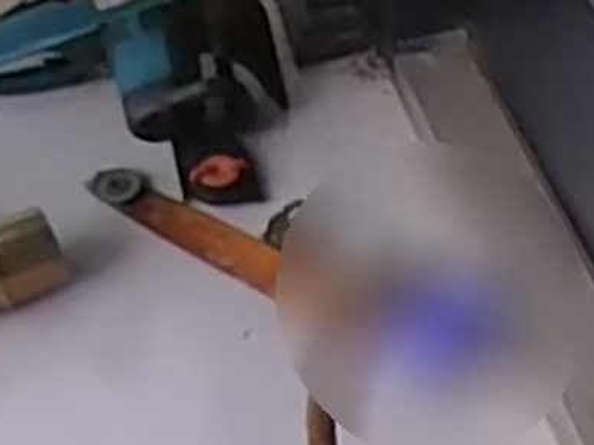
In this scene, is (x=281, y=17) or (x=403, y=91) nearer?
(x=403, y=91)

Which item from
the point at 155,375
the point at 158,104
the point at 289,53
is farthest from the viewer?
the point at 289,53

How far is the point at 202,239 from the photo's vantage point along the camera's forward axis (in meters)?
1.620

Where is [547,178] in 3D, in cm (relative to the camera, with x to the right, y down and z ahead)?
(32.5, -5.8, 155.7)

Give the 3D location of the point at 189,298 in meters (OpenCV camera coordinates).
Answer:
(-0.134, 0.095, 1.554)

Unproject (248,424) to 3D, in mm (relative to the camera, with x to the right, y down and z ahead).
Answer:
(-55, 235, 1428)

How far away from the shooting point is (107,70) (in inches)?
67.82

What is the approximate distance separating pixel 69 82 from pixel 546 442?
82.6 centimetres

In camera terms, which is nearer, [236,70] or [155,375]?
[155,375]

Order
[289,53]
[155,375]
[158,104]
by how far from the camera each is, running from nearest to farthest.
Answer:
1. [155,375]
2. [158,104]
3. [289,53]

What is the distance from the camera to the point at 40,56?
5.672 feet

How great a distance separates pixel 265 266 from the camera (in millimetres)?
1587

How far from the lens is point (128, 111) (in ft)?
5.374

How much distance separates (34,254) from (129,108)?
0.776 ft

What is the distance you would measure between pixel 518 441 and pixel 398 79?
57.4cm

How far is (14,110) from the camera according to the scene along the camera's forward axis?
173.0cm

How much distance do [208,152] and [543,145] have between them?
447 mm

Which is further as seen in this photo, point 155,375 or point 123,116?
point 123,116

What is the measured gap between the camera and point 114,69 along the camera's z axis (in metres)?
1.712

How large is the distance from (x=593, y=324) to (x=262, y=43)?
63.8 centimetres

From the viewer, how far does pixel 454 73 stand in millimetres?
1652

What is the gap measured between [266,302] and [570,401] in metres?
0.408

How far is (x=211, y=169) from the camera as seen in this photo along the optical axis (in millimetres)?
1628
